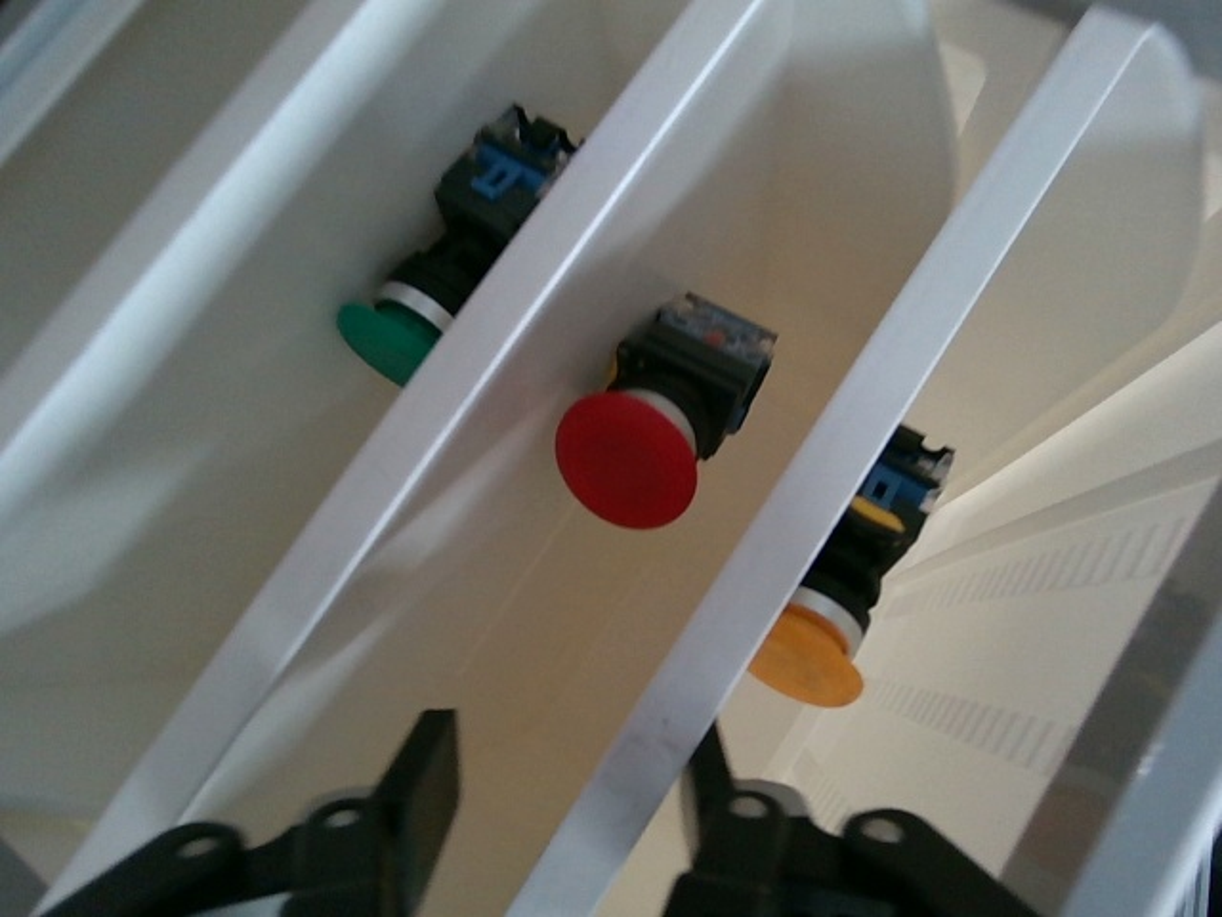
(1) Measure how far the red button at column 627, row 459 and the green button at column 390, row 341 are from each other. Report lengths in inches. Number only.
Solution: 3.0
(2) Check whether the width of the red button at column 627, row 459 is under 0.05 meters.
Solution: yes
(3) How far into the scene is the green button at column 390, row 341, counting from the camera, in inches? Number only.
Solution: 8.0
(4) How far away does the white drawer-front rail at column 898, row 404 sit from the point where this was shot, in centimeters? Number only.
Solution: 12.8
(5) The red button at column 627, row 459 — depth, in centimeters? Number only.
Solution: 18.3
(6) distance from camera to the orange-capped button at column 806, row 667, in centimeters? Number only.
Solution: 18.2
